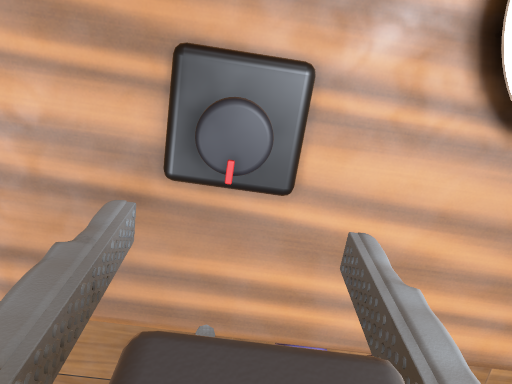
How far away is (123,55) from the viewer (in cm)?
26.9

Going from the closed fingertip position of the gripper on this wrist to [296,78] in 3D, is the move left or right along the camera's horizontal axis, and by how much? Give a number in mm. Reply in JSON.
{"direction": "right", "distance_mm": 31}

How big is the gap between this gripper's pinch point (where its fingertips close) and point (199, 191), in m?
0.137

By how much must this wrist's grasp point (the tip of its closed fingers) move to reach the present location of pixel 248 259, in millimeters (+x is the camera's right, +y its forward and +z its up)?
(0, 150, -32)

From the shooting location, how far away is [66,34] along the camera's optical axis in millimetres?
264

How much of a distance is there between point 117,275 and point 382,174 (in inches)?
8.06

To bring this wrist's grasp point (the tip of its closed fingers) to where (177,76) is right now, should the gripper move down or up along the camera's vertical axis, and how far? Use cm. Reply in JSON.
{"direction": "up", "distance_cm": 8.8}

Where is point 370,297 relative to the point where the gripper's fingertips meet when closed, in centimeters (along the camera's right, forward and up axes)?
(4.1, -3.5, -1.5)

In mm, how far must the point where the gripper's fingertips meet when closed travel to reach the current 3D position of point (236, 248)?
149

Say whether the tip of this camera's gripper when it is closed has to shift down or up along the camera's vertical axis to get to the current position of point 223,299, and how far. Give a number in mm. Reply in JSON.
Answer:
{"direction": "down", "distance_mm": 64}

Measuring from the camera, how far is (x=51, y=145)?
288 millimetres

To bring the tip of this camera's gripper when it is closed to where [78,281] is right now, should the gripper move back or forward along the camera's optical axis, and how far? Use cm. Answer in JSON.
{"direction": "back", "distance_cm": 5.8}

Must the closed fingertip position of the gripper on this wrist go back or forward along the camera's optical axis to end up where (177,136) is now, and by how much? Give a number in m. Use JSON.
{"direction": "forward", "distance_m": 0.109}

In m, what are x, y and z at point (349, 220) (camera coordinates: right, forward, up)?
(0.066, 0.308, -0.020)

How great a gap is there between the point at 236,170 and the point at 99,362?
1409 millimetres

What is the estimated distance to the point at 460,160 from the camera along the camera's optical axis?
0.294 m

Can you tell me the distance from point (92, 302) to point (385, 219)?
232 millimetres

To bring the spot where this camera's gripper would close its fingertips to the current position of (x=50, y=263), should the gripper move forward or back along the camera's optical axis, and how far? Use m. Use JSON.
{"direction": "back", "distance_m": 0.053}

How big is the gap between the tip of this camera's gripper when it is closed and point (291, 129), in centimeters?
12.6

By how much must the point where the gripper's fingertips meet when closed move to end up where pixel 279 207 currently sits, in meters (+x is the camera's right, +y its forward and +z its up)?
(0.022, 0.136, 0.006)
